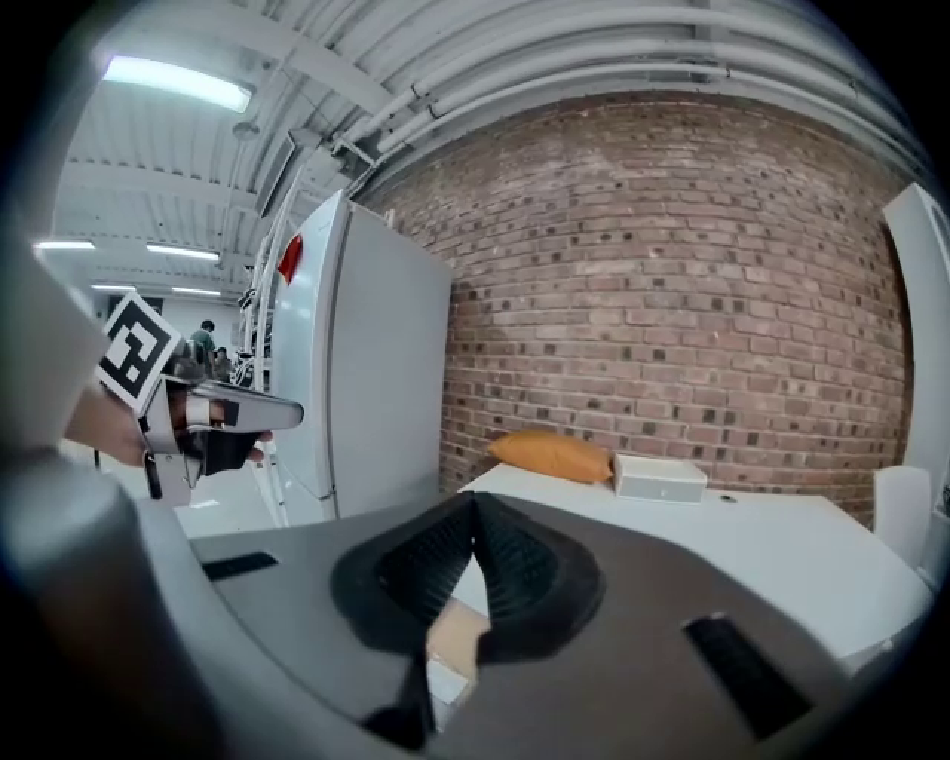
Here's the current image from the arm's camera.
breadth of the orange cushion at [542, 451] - 12.1 centimetres
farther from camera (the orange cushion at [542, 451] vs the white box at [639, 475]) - the orange cushion
